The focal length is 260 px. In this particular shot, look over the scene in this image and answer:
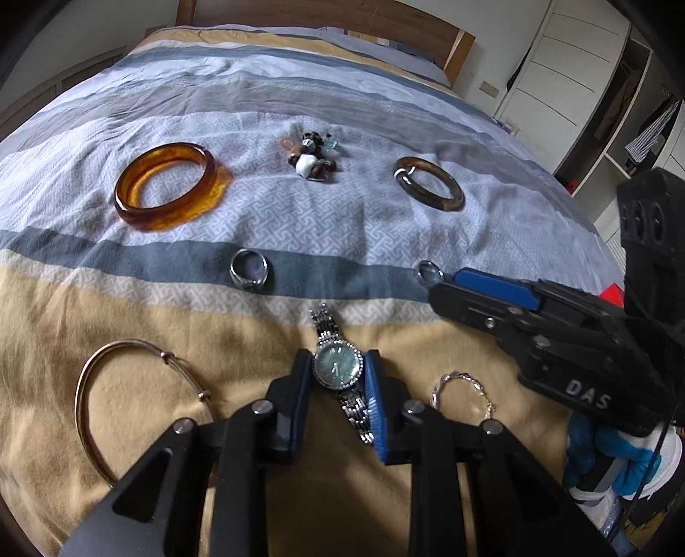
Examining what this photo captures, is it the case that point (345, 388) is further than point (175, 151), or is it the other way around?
point (175, 151)

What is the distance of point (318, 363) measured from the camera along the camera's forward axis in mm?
106

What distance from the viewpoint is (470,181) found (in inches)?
10.36

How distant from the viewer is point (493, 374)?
127 millimetres

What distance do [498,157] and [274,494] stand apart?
544 mm

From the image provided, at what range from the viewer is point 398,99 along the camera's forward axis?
43.8 centimetres

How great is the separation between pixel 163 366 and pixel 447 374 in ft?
0.424

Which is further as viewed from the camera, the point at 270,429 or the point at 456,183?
the point at 456,183

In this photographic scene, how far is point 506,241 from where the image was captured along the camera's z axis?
20.8cm

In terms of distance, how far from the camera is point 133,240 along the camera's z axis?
0.111 meters

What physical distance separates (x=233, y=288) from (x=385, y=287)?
0.077 m

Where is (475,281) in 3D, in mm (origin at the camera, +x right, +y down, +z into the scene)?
(85, -5, 149)

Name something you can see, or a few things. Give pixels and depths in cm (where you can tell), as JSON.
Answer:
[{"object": "polished metal watch", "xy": [338, 368], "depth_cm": 10.6}, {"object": "glossy amber bangle", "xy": [169, 188]}]

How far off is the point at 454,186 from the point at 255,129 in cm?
20.4

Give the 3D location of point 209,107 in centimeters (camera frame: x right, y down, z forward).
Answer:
(-14.0, -19.7, 21.1)

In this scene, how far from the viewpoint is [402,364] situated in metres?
0.115

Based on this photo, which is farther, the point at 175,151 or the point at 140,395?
the point at 175,151

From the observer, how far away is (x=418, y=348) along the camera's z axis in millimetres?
122
